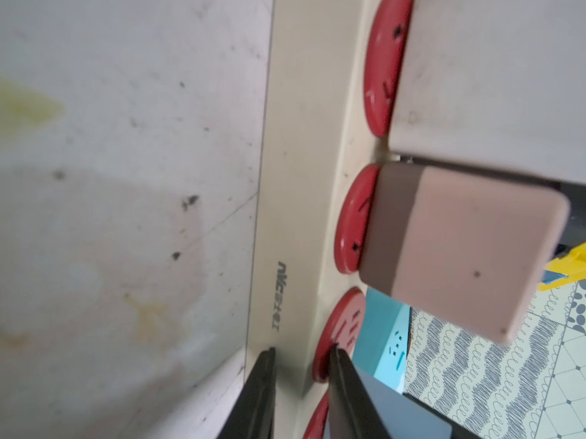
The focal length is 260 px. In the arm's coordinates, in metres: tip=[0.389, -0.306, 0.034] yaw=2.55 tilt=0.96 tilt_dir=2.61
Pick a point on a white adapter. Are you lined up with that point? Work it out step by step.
White adapter: pixel (539, 81)
Going straight down, the gripper lands at: (302, 365)
Error right in the image ≈ 0.026 m
Error up in the image ≈ 0.087 m
Image right, in the arm's axes = (cos(yaw), sin(yaw)) = (cos(2.55), sin(2.55)) = (-0.830, 0.558)
Image up, in the arm's axes = (-sin(yaw), cos(yaw)) = (-0.558, -0.830)
Move = error right * image right + error up * image up = 0.026 * (-0.830, 0.558) + 0.087 * (-0.558, -0.830) = (-0.070, -0.058) m
Target = tip + move = (0.389, -0.306) + (-0.070, -0.058) = (0.319, -0.364) m
Distance to move = sqrt((-0.070)^2 + (-0.058)^2) = 0.091 m
Lined up (within 0.02 m)? 0.091 >= 0.02, so no
